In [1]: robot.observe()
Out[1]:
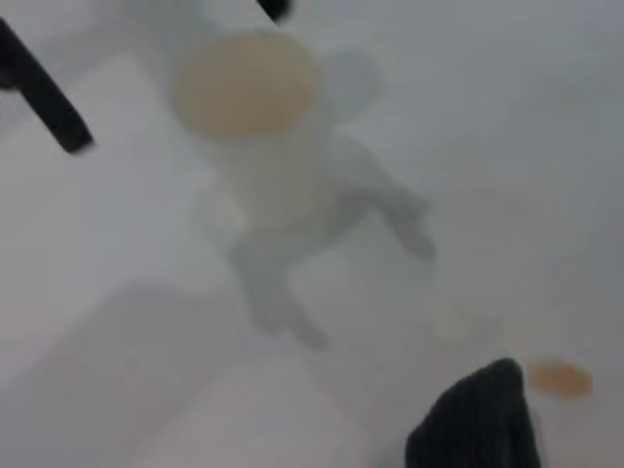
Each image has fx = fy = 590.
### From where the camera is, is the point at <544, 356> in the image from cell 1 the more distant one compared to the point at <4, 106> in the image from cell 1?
No.

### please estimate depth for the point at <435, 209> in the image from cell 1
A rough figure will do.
I'd say 321 millimetres.

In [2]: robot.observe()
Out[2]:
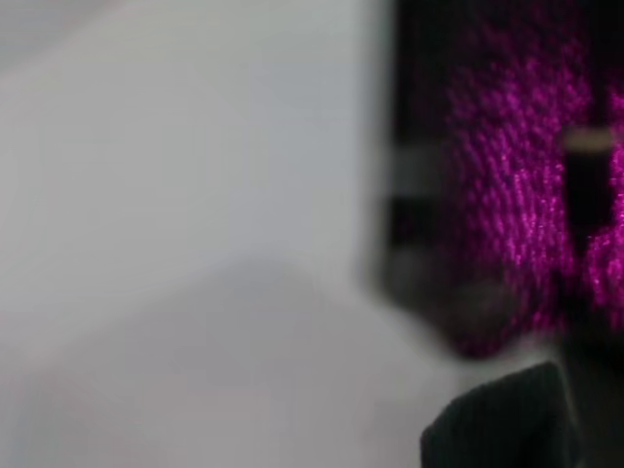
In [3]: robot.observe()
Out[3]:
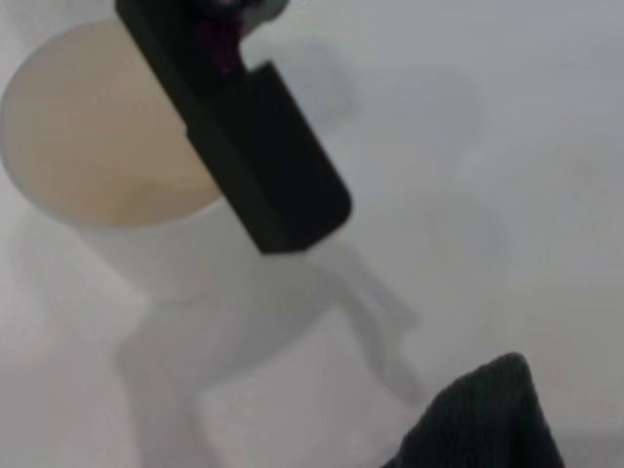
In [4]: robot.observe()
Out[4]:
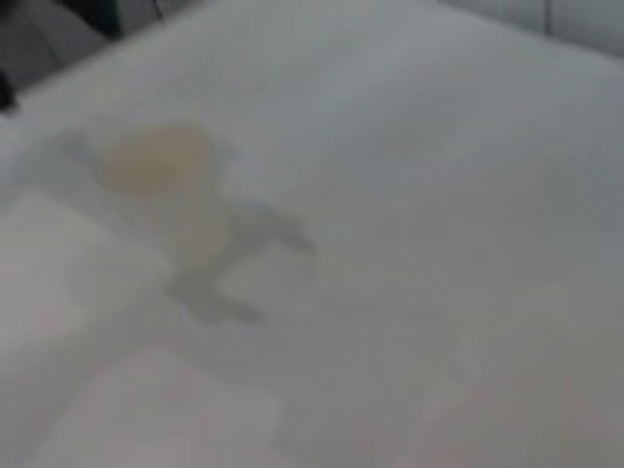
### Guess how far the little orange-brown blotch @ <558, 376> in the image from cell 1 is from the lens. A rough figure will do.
I'd estimate 266 millimetres.

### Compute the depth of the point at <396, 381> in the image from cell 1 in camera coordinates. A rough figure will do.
272 millimetres.

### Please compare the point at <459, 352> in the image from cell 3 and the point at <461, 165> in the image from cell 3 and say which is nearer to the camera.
The point at <459, 352> in the image from cell 3 is closer to the camera.

